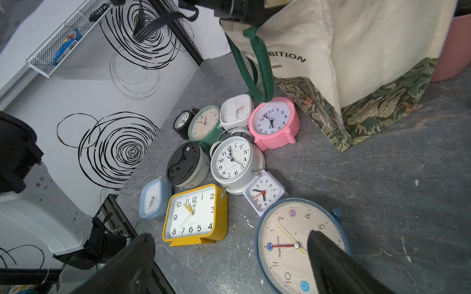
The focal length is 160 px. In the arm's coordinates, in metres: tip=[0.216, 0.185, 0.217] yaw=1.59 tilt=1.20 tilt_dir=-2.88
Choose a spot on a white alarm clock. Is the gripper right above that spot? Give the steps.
White alarm clock: pixel (264, 191)
Spot straight below the gripper: (304, 265)
Offset right in the image ≈ -0.043 m
Offset up in the image ≈ 0.104 m
Image right, in the arm's axes = (cos(yaw), sin(yaw)) = (cos(1.59), sin(1.59)) = (-0.019, 1.000)
Image up, in the arm's axes = (-sin(yaw), cos(yaw)) = (-1.000, -0.019)
Move = offset right × image right + offset up × image up = -0.043 × (-0.019, 1.000) + 0.104 × (-1.000, -0.019) = (-0.103, -0.045) m
Target = tip + move = (0.216, 0.185) + (-0.103, -0.045) = (0.113, 0.140) m
Length of the move = √((-0.103)² + (-0.045)²) = 0.112 m
Lined up (within 0.02 m)? 0.112 ≥ 0.02, so no
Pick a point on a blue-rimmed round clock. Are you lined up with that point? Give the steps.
Blue-rimmed round clock: pixel (293, 216)
Spot straight below the gripper: (304, 265)
Offset right in the image ≈ -0.001 m
Offset up in the image ≈ 0.056 m
Image right, in the arm's axes = (cos(yaw), sin(yaw)) = (cos(1.59), sin(1.59)) = (-0.019, 1.000)
Image up, in the arm's axes = (-sin(yaw), cos(yaw)) = (-1.000, -0.019)
Move = offset right × image right + offset up × image up = -0.001 × (-0.019, 1.000) + 0.056 × (-1.000, -0.019) = (-0.056, -0.002) m
Target = tip + move = (0.216, 0.185) + (-0.056, -0.002) = (0.160, 0.183) m
Length of the move = √((-0.056)² + (-0.002)²) = 0.056 m
Lined up (within 0.02 m)? 0.056 ≥ 0.02, so no
